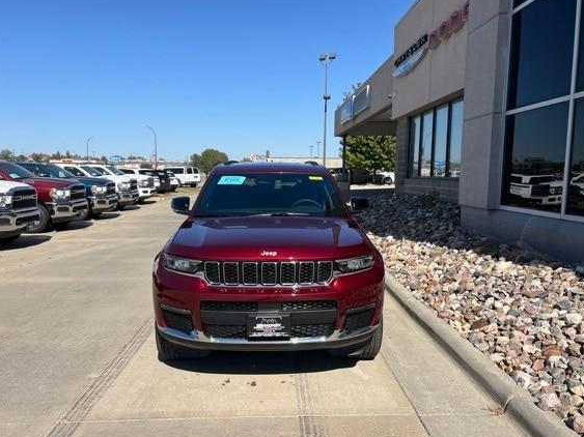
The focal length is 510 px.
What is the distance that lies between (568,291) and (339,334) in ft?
9.84

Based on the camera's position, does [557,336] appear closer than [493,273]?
Yes

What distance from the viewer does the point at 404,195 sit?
17.5m

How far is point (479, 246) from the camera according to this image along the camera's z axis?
789cm

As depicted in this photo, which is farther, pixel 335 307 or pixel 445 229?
pixel 445 229

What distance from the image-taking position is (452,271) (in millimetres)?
6946

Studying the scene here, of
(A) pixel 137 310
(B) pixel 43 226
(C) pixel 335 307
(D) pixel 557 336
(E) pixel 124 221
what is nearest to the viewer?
(C) pixel 335 307

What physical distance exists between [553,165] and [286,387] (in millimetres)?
5357

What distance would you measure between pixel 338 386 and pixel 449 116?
1181 cm

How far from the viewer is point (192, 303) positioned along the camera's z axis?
3.73 metres

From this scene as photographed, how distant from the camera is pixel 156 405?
3.66 m

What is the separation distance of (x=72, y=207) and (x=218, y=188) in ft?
33.1

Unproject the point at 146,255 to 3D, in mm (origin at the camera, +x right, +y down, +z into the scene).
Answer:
(-2887, 733, 10121)

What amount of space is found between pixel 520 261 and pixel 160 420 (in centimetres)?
515

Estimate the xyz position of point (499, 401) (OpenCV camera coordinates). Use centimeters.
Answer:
(150, 132, 370)

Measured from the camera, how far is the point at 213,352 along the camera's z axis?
452 cm

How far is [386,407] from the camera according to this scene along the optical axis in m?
3.68

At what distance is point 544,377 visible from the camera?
3850 millimetres

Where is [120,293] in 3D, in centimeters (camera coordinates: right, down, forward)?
(-232, 102, 690)

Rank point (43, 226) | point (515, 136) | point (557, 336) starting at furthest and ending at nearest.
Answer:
point (43, 226), point (515, 136), point (557, 336)

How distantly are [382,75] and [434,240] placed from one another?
553 inches

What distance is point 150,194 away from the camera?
27.6 metres

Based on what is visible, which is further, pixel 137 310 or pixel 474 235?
pixel 474 235
